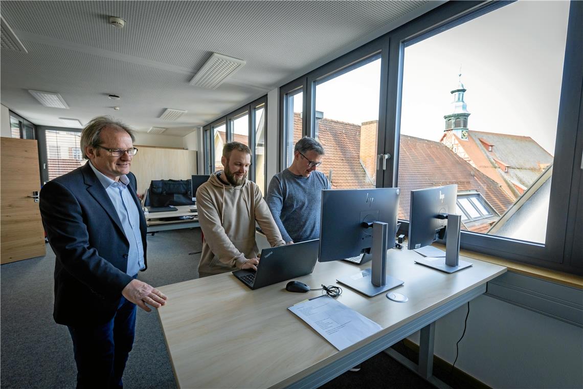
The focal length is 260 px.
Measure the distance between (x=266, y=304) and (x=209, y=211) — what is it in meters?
0.71

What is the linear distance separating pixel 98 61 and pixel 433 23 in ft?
11.0

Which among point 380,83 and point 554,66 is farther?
point 380,83

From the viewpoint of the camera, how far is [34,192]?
12.8 ft

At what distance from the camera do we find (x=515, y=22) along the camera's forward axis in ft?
5.60

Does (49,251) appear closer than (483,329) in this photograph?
No

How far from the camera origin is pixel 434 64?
83.8 inches

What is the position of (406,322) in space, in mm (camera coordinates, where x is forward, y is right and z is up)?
(1041, 455, -506)

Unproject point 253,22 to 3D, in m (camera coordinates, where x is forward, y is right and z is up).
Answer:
(2.17, -0.31, 1.42)

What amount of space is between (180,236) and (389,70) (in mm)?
5002

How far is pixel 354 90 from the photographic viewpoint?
2818mm

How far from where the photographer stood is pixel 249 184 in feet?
5.93

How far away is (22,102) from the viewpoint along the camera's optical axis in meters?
4.70

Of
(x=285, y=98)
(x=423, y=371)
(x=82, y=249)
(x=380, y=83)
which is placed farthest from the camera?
(x=285, y=98)

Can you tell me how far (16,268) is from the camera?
142 inches

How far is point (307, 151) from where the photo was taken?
1993 millimetres

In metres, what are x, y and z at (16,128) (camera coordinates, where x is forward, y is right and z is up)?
(5.84, -6.08, 1.47)

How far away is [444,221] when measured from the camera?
5.48ft

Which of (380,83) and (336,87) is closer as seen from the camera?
(380,83)

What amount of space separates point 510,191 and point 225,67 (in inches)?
117

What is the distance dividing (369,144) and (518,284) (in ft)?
5.17

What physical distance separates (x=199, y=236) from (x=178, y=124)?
3.14 m

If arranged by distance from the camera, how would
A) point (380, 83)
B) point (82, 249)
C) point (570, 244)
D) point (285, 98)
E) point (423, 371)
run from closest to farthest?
point (82, 249), point (570, 244), point (423, 371), point (380, 83), point (285, 98)
